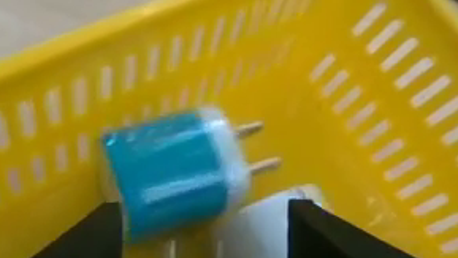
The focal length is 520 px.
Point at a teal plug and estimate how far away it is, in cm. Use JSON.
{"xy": [170, 179], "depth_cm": 13.2}
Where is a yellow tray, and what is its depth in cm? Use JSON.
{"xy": [455, 68], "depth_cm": 14.5}
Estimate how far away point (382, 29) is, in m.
0.155
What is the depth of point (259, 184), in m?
0.170
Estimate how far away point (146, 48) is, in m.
0.126
